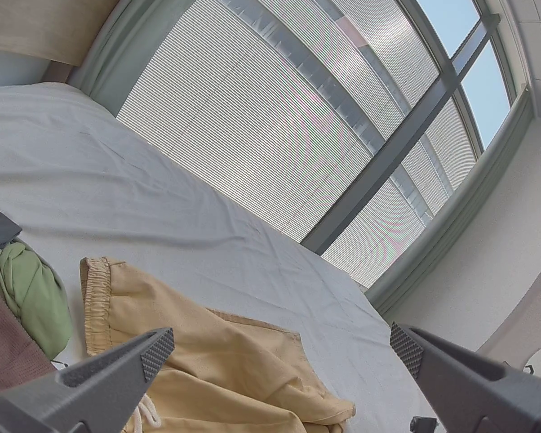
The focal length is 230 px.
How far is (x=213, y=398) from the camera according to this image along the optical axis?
0.724 feet

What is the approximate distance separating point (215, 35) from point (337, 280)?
1.382m

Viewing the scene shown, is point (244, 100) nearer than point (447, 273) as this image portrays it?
Yes

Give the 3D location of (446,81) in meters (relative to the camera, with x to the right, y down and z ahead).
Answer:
(1.237, -0.952, 1.238)

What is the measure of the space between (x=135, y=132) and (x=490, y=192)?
2.680m

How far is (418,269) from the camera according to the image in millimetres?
1662

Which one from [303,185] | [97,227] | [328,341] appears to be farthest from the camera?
[303,185]

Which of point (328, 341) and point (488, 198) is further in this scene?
point (488, 198)

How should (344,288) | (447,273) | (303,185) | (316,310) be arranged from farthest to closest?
(447,273)
(303,185)
(344,288)
(316,310)

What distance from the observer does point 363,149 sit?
1386mm

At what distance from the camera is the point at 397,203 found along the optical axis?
1547 mm

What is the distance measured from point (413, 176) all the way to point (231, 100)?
133.7 centimetres

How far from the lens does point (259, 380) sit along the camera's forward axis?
0.930ft

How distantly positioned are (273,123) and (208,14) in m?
0.623

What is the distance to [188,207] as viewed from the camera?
2.283 feet

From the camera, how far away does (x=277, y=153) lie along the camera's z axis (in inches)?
48.49

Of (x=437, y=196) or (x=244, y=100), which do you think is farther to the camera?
(x=437, y=196)

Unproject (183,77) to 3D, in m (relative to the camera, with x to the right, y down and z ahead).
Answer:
(-0.402, -0.634, 0.932)

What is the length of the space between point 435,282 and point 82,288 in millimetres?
2158

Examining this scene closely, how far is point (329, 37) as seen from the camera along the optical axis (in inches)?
40.16

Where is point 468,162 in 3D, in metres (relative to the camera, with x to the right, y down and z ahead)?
(1.798, -0.483, 1.667)

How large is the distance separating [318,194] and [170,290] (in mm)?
1254

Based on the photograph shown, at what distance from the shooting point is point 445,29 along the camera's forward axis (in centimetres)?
111.9
